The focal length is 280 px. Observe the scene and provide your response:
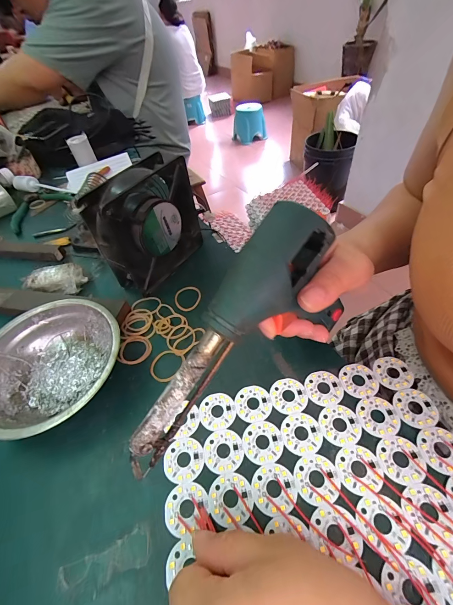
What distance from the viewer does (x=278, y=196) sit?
1046mm

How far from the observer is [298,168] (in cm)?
231.0

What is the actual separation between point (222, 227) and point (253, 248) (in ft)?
2.948

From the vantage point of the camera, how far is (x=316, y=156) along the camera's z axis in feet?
5.049

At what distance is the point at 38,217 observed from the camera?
0.502 metres

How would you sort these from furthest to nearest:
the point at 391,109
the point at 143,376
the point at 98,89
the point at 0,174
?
1. the point at 391,109
2. the point at 98,89
3. the point at 0,174
4. the point at 143,376

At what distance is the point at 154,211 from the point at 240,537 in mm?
279

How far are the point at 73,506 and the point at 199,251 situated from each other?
0.956 feet

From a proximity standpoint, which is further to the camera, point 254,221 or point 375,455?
point 254,221

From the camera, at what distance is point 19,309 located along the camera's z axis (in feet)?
1.071

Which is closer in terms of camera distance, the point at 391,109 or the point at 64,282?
the point at 64,282

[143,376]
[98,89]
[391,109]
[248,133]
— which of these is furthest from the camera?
[248,133]

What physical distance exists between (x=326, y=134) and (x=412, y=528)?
1.915 metres

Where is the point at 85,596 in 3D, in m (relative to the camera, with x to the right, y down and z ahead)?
(-0.086, 0.179, 0.171)

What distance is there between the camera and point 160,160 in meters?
0.321

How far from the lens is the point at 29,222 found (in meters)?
0.494

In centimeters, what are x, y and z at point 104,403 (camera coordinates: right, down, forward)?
(-10.9, 9.0, 25.1)

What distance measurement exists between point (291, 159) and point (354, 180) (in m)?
0.999

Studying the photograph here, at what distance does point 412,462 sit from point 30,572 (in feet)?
0.865

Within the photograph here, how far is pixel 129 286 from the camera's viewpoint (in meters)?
0.348

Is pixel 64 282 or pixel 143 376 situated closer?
pixel 143 376

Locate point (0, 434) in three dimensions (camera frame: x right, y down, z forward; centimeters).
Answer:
(-16.5, 9.6, 20.5)

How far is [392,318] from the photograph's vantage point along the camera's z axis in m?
0.337
